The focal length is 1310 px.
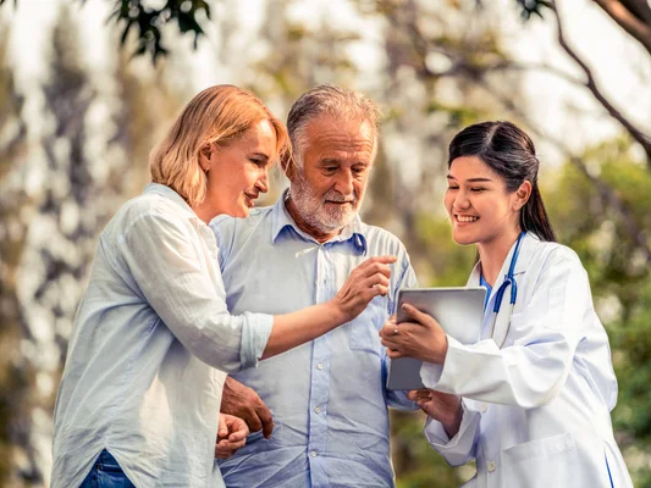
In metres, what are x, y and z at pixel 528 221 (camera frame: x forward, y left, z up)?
(4.25, -0.66, 0.07)

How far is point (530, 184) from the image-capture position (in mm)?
4216

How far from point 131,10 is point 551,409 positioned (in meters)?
2.85

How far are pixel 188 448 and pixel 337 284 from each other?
1.09 meters

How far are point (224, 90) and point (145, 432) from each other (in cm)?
110

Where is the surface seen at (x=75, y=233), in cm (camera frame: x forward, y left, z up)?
(2931, 559, 23)

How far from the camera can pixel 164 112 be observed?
29193mm

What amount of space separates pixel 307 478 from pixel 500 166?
1.20 meters

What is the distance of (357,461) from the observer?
439cm

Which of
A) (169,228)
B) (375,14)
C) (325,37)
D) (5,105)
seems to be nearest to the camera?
(169,228)

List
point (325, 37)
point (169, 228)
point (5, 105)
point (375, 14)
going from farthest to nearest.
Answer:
point (5, 105)
point (325, 37)
point (375, 14)
point (169, 228)

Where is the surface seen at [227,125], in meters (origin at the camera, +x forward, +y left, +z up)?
(3.97, 0.30, 0.36)

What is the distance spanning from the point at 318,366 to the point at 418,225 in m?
25.5

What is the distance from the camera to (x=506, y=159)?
13.7ft

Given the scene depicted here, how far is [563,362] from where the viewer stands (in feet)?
12.4

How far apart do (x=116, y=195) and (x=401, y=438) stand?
329 inches

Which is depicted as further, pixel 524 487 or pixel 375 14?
pixel 375 14

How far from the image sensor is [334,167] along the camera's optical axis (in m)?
4.57

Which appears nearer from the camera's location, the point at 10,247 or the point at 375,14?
the point at 375,14

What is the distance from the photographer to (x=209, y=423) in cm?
375

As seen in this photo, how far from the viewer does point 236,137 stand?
13.1 ft

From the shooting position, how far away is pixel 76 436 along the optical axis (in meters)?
3.58

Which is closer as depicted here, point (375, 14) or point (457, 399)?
point (457, 399)
